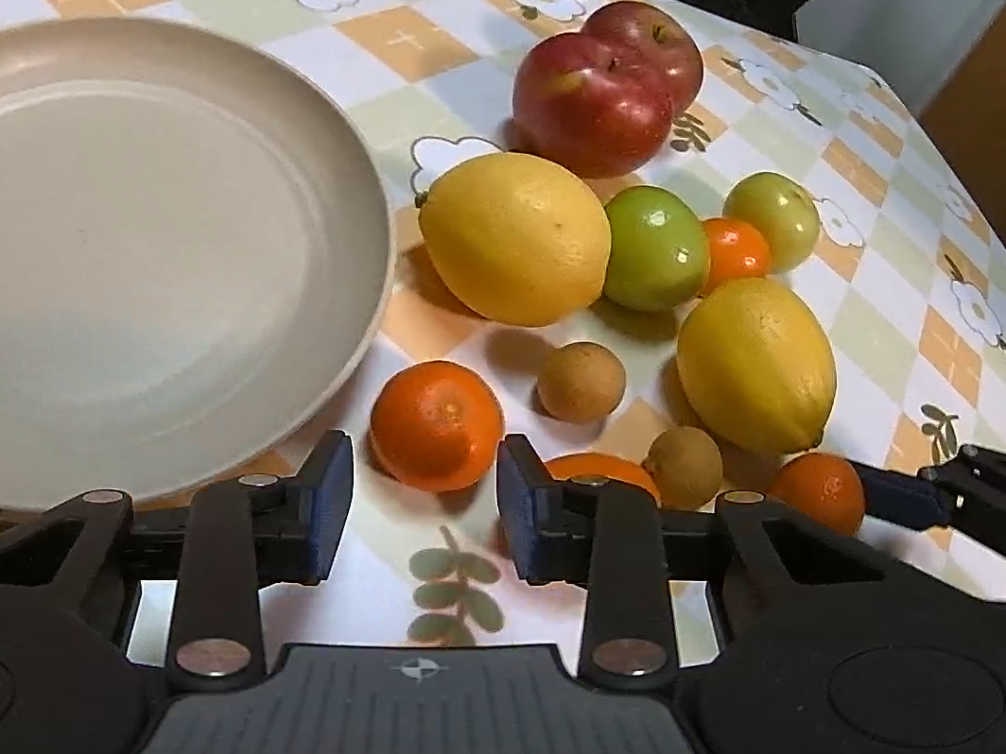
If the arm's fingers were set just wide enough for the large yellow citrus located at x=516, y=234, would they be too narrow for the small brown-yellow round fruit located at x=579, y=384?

No.

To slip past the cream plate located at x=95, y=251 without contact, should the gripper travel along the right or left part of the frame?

Right.

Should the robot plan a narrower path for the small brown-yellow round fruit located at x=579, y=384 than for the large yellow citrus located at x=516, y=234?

Yes.

